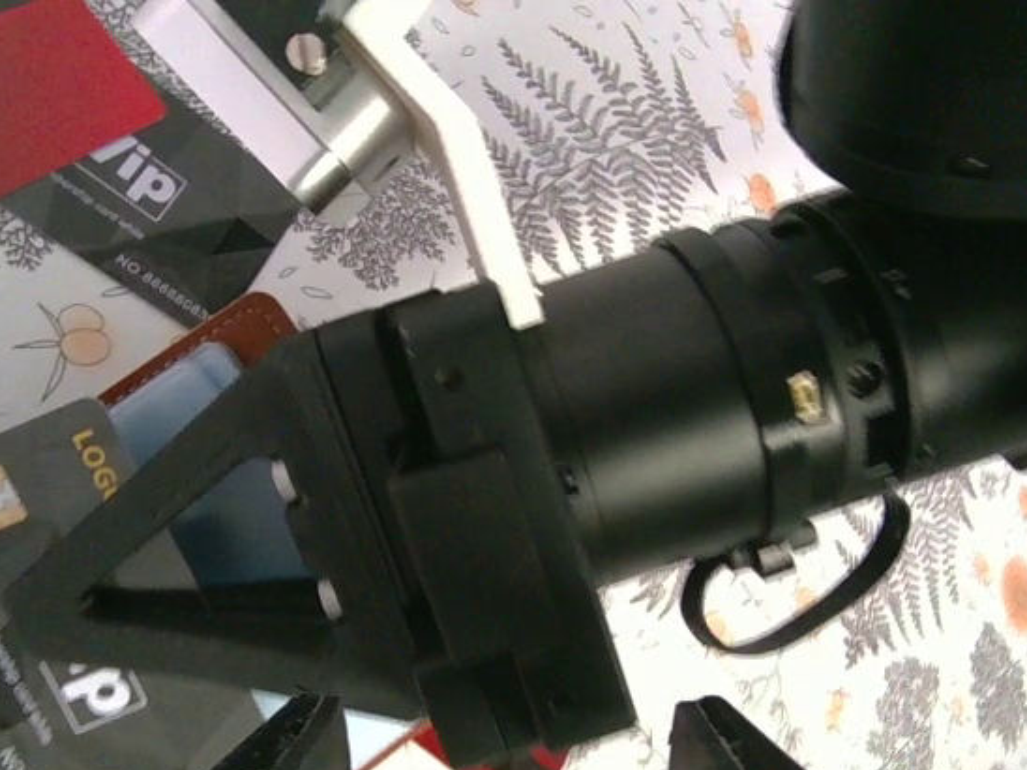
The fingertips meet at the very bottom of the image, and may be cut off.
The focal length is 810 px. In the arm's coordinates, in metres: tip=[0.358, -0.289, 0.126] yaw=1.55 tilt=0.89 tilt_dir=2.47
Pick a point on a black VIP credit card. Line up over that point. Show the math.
Black VIP credit card: pixel (171, 210)
Spot straight below the gripper: (429, 726)
Offset right in the picture ≈ -0.018 m
Offset up in the picture ≈ 0.119 m
Picture right, in the arm's axes = (cos(yaw), sin(yaw)) = (cos(1.55), sin(1.55)) = (0.021, 1.000)
Picture up, in the arm's axes = (-sin(yaw), cos(yaw)) = (-1.000, 0.021)
Move = offset right × picture right + offset up × picture up = -0.018 × (0.021, 1.000) + 0.119 × (-1.000, 0.021) = (-0.119, -0.016) m
Target = tip + move = (0.358, -0.289) + (-0.119, -0.016) = (0.239, -0.305) m
Length of the move = √((-0.119)² + (-0.016)²) = 0.120 m
Lined up already (within 0.02 m)? 0.120 ≥ 0.02, so no
